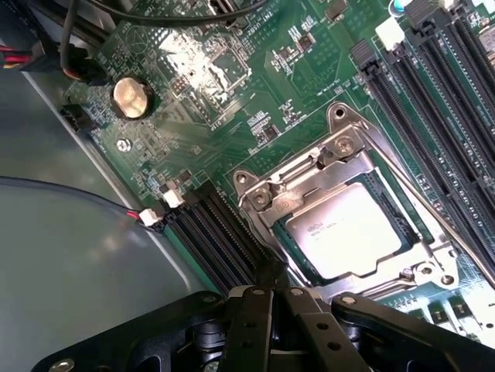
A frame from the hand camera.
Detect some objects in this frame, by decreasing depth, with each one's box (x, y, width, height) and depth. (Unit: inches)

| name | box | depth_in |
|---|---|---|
| silver screw | [116, 138, 16, 15] | 6.7 |
| white cable connector | [138, 208, 24, 19] | 6.3 |
| green motherboard | [66, 0, 429, 346] | 5.6 |
| silver screw | [335, 136, 20, 20] | 5.2 |
| black cable | [60, 0, 20, 79] | 5.0 |
| black RAM slot | [365, 72, 130, 202] | 4.8 |
| black RAM slot | [418, 39, 76, 131] | 4.6 |
| black cable | [86, 0, 182, 28] | 4.6 |
| black RAM slot | [444, 24, 51, 124] | 4.5 |
| black RAM slot | [455, 18, 40, 75] | 4.3 |

